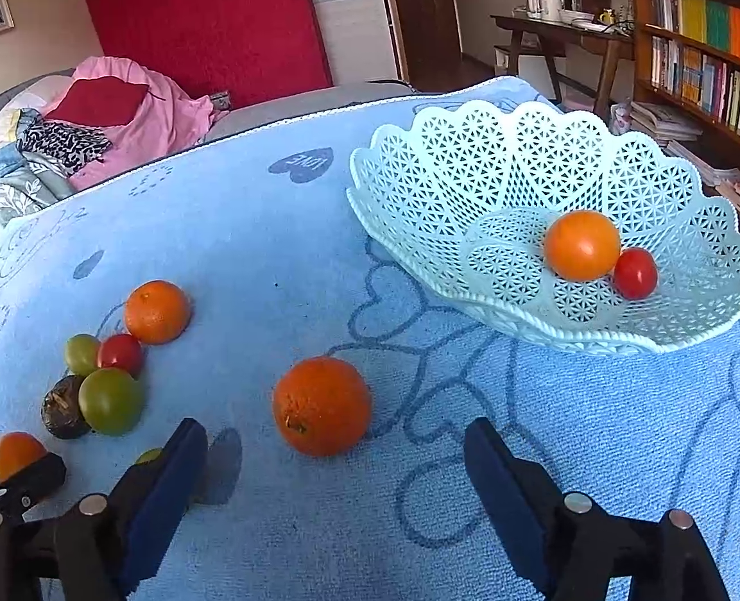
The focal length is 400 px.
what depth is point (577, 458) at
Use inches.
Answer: around 4.9 inches
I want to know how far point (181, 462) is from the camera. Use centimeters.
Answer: around 8.9 centimeters
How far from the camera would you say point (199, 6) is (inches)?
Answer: around 84.3 inches
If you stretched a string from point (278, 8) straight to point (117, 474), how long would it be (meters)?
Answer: around 3.091 meters
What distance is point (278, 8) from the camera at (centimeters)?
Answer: around 223.7 centimeters
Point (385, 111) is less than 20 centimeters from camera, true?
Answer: no
